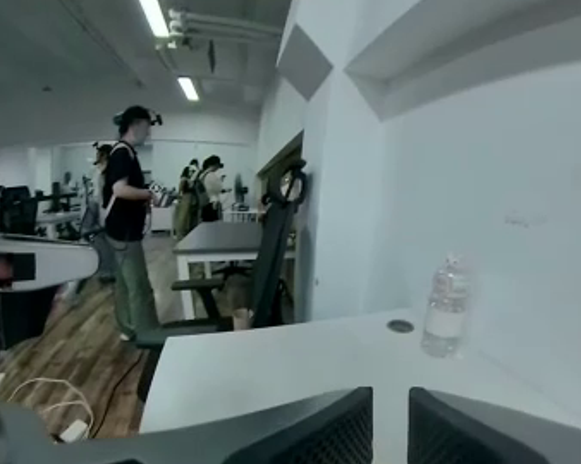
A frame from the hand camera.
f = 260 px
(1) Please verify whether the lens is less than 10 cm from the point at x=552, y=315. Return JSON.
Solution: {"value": false}
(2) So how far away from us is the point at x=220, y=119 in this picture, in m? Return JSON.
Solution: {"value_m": 4.832}
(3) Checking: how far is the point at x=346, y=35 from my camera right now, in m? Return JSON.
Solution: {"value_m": 0.761}
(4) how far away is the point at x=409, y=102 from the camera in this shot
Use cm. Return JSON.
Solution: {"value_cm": 64.2}
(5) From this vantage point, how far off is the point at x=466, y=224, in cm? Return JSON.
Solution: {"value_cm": 43.6}
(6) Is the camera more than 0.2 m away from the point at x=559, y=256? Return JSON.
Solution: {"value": true}
